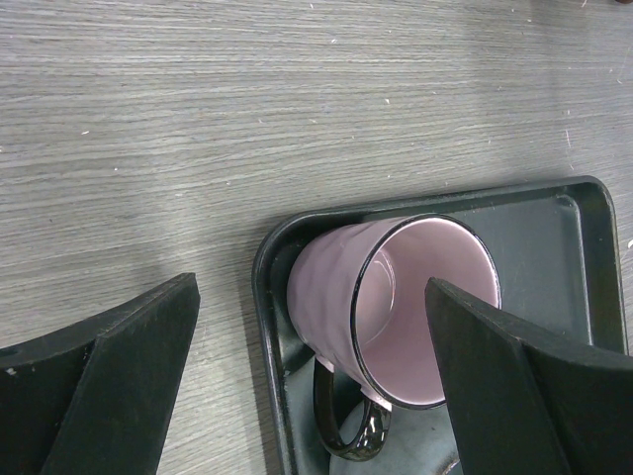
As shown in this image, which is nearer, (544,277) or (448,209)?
(448,209)

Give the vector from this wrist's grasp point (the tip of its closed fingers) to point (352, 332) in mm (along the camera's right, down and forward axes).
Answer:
(17, 21, 7)

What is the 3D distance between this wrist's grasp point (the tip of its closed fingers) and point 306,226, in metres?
0.081

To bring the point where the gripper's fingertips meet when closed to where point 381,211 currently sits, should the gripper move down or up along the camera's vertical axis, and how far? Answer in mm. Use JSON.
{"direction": "up", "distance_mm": 35}

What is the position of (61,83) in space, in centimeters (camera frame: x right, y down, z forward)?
(-12.5, -7.6, 18.7)

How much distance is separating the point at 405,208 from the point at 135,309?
0.615ft

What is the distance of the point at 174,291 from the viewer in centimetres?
12.5

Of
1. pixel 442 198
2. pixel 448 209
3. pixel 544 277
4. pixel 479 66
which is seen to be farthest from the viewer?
pixel 544 277

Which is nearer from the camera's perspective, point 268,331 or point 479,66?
point 268,331

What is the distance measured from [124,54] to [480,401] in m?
0.221

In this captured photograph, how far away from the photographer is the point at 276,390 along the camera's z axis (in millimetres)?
208

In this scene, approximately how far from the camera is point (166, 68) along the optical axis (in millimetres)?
208

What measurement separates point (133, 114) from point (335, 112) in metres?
0.121

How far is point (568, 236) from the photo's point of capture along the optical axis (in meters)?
0.357

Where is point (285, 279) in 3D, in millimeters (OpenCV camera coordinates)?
(-19, 24, 235)

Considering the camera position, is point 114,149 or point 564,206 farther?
point 564,206

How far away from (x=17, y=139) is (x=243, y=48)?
0.414 ft

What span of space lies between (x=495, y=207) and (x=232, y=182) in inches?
8.45

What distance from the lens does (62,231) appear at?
0.187m

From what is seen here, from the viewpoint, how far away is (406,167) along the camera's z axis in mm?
277

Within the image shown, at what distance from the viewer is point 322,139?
9.78 inches

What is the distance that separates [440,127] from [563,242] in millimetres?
172

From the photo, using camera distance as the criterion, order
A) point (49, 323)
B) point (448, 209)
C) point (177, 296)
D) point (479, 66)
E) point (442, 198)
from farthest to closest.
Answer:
point (479, 66), point (448, 209), point (442, 198), point (49, 323), point (177, 296)

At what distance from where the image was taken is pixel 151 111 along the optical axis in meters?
0.204

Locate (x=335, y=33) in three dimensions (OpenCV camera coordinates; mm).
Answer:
(12, -136, 253)

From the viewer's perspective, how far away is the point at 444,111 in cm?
29.3

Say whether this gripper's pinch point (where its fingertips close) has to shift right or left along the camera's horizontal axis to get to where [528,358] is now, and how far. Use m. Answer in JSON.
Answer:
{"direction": "right", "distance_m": 0.045}
